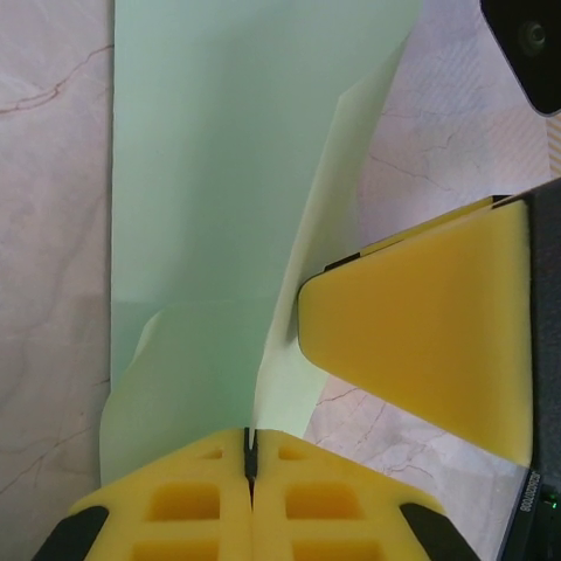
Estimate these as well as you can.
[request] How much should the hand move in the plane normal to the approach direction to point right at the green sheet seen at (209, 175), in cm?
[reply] left by 0.9, then up by 4.8
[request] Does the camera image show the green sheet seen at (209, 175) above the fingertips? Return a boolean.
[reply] true
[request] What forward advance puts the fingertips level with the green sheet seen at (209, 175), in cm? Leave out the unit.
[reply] 3.7
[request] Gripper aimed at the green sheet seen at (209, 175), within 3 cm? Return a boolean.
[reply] false
